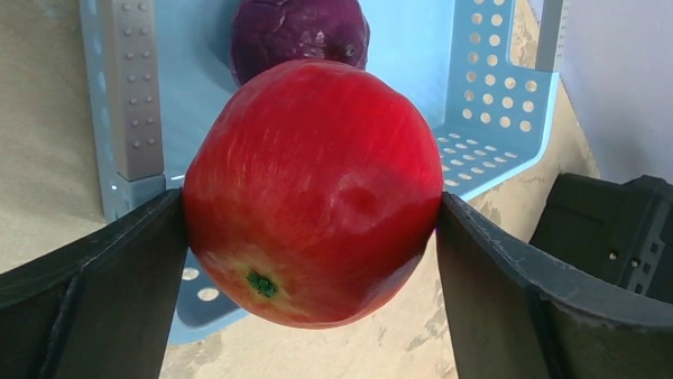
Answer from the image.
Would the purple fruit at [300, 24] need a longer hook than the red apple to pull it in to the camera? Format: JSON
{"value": "yes"}

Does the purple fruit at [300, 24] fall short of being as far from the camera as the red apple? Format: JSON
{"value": "no"}

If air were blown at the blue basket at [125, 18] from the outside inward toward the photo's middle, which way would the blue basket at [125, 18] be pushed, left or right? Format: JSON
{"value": "right"}

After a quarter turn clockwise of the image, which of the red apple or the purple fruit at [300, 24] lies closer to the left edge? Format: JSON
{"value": "the red apple"}

